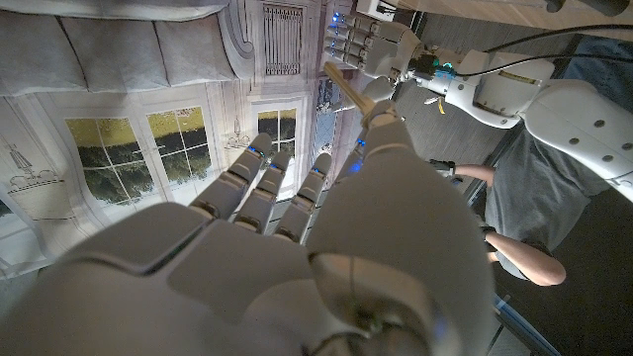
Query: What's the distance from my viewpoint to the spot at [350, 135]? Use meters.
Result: 1.130 meters.
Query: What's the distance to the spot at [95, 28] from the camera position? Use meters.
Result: The spot at [95, 28] sits about 0.509 meters away.
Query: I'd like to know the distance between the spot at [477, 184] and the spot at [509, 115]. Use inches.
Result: It comes to 65.2 inches.
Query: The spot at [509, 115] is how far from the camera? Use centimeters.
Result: Estimated at 31.0 centimeters.
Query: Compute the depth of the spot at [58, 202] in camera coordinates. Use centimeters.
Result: Approximately 63.9 centimeters.
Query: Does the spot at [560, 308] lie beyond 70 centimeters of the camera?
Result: Yes
